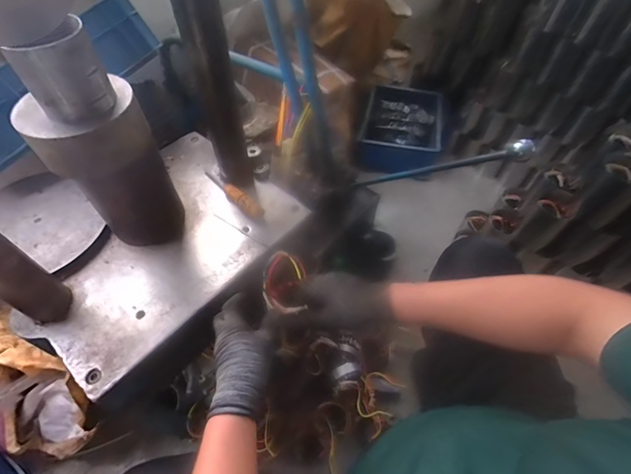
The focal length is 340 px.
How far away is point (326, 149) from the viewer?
762 millimetres

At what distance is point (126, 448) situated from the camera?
0.813 meters

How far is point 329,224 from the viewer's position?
82.0 cm

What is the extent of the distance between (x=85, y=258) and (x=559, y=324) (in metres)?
0.717

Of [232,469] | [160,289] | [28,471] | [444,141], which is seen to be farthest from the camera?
[444,141]

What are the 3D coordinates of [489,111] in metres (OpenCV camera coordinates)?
(0.589, -0.425, 1.168)

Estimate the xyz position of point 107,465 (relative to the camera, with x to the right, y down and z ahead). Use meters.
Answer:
(-0.476, 0.521, 0.783)

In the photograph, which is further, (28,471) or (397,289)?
(28,471)

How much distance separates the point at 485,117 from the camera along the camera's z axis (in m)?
1.188

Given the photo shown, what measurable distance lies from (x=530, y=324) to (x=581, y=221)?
42.3 cm

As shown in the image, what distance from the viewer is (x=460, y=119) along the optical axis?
1.262 metres

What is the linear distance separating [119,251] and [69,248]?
0.256 feet

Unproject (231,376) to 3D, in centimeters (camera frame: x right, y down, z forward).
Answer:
(-10.4, 17.2, 42.3)

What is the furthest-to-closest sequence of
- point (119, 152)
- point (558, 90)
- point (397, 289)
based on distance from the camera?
point (558, 90)
point (397, 289)
point (119, 152)

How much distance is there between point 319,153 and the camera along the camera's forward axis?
2.498 feet

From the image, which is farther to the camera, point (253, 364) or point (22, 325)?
point (22, 325)

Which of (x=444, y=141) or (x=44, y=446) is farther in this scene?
(x=444, y=141)

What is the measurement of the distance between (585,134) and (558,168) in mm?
363

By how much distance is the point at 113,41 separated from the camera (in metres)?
0.667

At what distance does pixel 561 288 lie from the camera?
410 mm

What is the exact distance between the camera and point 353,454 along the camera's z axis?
71.5 centimetres

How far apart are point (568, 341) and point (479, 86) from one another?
101.3 centimetres

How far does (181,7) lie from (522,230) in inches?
31.33
